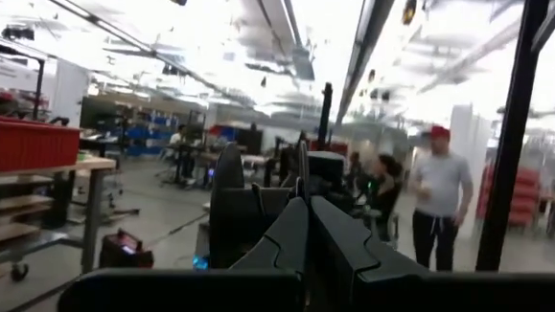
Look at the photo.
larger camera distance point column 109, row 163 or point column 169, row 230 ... point column 169, row 230
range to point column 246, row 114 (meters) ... 5.87
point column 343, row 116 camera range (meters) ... 5.53
